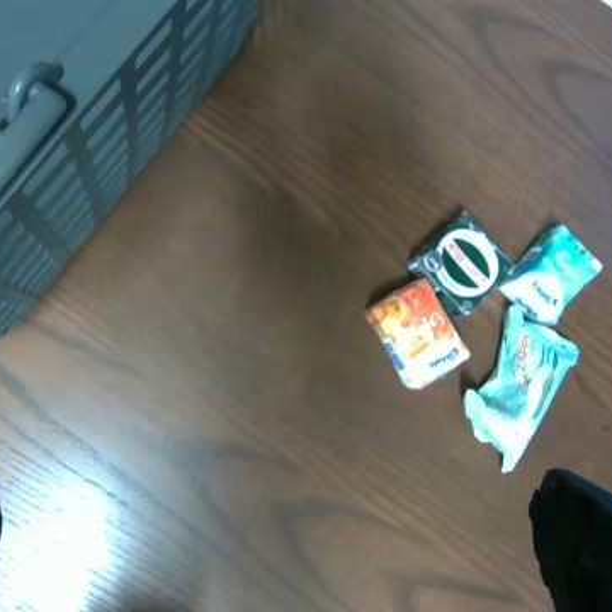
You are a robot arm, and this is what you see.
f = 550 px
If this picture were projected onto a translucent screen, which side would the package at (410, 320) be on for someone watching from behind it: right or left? left
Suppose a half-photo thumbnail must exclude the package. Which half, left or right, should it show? left
